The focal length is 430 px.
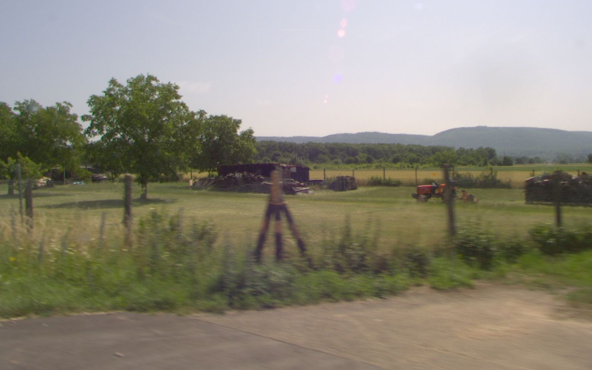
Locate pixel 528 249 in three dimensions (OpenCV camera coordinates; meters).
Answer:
(4.90, 1.30, 9.12)

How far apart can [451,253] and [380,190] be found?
1185 inches

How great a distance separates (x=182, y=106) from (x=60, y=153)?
1839 centimetres

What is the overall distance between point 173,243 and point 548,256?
7909 mm

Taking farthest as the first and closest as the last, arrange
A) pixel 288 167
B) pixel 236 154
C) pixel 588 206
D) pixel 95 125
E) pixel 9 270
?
pixel 236 154 > pixel 288 167 > pixel 95 125 > pixel 588 206 > pixel 9 270

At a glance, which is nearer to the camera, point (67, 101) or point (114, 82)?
point (114, 82)

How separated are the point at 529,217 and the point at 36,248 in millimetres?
19132

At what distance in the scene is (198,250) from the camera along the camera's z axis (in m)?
7.37

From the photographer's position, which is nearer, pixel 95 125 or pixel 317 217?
pixel 317 217

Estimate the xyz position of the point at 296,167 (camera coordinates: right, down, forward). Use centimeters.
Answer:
(3, -166, 4127)

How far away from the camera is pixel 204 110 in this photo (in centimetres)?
3277

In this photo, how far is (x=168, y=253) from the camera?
6.18m

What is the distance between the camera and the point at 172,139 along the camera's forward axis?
3178 cm

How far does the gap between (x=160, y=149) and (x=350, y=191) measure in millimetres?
16244

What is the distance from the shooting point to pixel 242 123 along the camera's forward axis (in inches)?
2012

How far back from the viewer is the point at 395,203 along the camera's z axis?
2546cm

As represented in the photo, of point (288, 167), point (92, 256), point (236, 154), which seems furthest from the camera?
point (236, 154)

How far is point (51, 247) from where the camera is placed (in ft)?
24.6

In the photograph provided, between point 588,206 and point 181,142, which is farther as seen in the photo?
point 181,142

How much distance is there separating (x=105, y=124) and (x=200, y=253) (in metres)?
26.0

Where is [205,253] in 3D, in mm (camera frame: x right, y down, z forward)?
(-1411, 1030, 6856)

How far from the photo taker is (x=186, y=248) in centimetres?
758

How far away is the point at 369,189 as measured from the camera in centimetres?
4086
